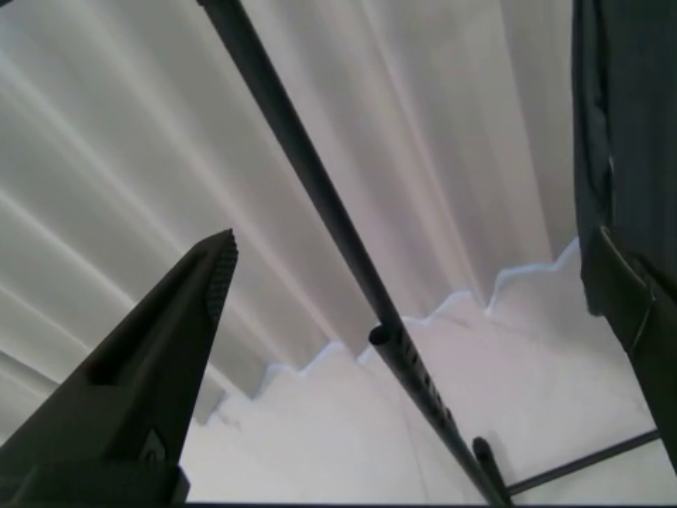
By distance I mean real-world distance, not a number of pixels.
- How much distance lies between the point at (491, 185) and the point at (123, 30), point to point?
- Roughly 87.2 cm
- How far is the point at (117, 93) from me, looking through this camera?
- Roughly 90.7 cm
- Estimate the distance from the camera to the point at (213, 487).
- Roughly 131.3 cm
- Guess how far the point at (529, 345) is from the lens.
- Roughly 119.2 cm
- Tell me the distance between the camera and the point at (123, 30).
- Roughly 82.7 cm
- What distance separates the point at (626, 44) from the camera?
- Roughly 41.8 cm
